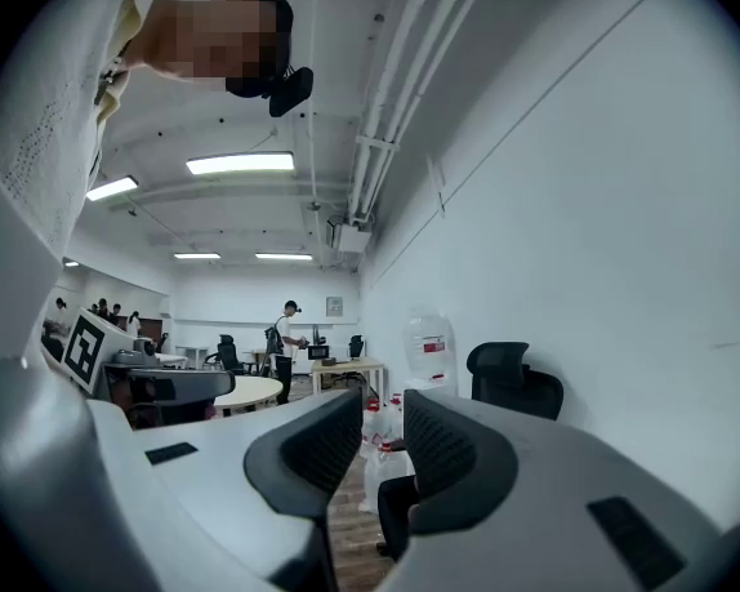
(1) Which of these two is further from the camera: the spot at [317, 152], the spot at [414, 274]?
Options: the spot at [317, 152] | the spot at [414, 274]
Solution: the spot at [317, 152]
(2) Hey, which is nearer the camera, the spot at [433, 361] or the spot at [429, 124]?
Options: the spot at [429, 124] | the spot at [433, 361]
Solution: the spot at [433, 361]
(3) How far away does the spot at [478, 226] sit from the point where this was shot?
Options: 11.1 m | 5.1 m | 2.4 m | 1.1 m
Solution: 1.1 m
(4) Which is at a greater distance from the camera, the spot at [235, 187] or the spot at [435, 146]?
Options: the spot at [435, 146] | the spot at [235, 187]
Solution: the spot at [235, 187]
